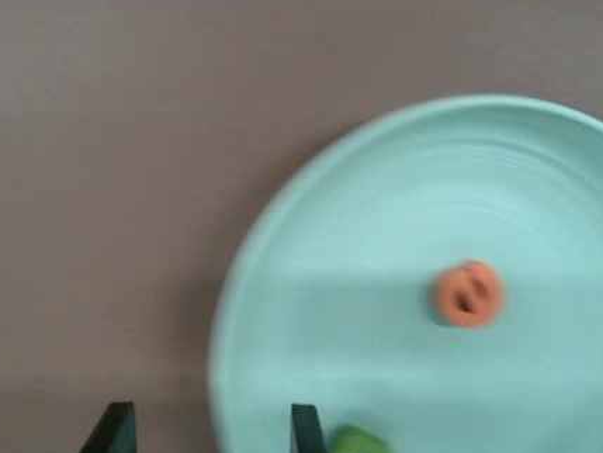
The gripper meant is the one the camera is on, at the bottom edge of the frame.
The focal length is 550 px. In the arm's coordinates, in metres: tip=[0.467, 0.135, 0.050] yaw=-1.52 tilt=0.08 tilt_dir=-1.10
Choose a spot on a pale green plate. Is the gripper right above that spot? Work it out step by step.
Pale green plate: at (558, 410)
Going straight down, the gripper lands at: (213, 394)
Gap right in the image: about 0.145 m
Gap up in the image: about -0.021 m
Image right, in the arm's axes = (cos(yaw), sin(yaw)) = (cos(-1.52), sin(-1.52)) = (0.051, -0.999)
Image up, in the arm's axes = (-sin(yaw), cos(yaw)) = (0.999, 0.051)
Move = gap right * image right + gap up * image up = 0.145 * (0.051, -0.999) + (-0.021) * (0.999, 0.051) = (-0.014, -0.146) m
Target = tip + move = (0.467, 0.135) + (-0.014, -0.146) = (0.453, -0.011) m
Distance to move = sqrt((-0.014)^2 + (-0.146)^2) = 0.147 m
Lined up (within 0.02 m)? 0.147 >= 0.02, so no
